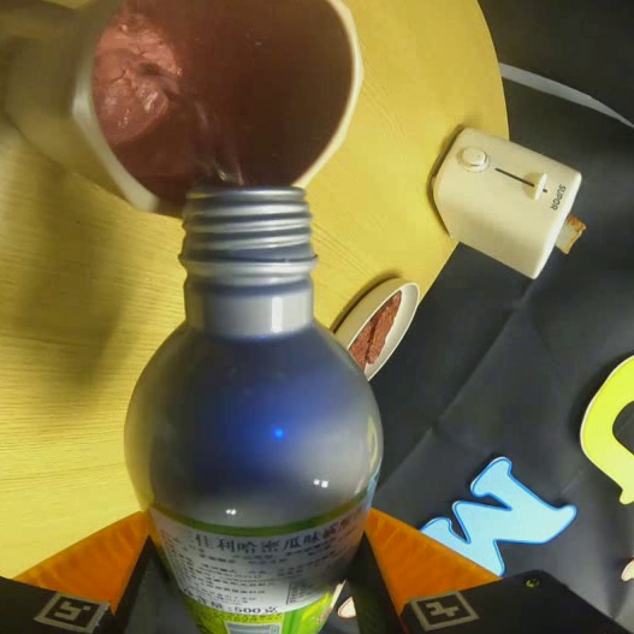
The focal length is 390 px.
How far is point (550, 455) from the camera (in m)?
0.621
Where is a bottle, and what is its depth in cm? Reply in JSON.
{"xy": [255, 419], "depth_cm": 7.6}
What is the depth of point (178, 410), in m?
0.080
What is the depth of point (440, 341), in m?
0.732
